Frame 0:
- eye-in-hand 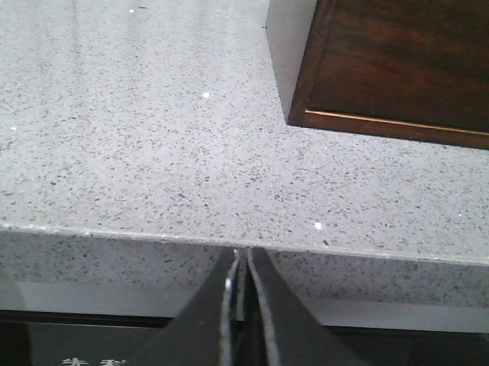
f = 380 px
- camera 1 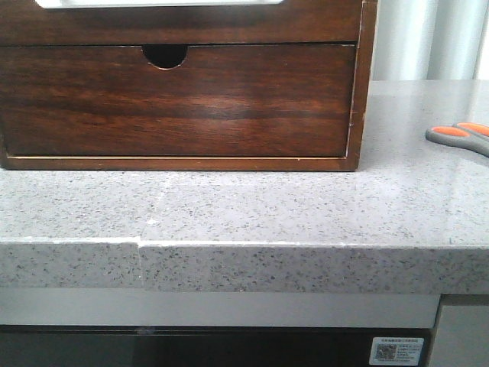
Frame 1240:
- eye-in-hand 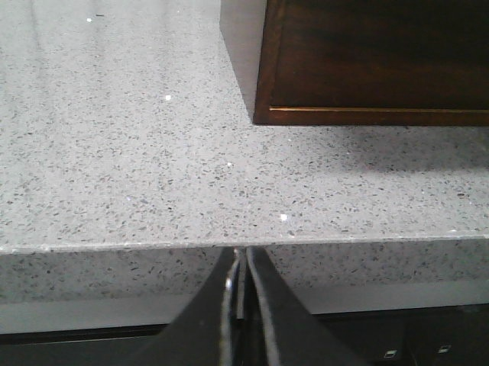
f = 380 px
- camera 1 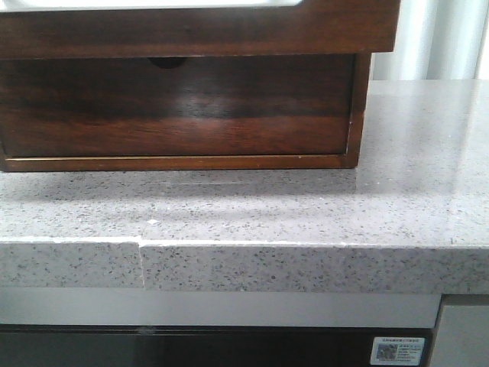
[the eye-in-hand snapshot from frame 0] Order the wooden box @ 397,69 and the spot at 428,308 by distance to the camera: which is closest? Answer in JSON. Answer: {"answer": "spot at 428,308"}
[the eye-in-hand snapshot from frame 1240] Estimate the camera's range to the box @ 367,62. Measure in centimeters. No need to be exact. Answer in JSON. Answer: {"answer_cm": 27}
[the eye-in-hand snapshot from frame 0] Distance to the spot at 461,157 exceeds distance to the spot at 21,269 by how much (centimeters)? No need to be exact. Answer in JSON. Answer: {"answer_cm": 10}
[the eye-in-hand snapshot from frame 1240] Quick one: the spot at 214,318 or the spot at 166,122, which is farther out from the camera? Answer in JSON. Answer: {"answer": "spot at 166,122"}
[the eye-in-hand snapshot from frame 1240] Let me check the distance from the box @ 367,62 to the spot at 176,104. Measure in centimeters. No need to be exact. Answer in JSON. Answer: {"answer_cm": 15}
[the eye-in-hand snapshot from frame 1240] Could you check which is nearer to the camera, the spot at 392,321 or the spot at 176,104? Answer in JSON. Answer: {"answer": "spot at 392,321"}
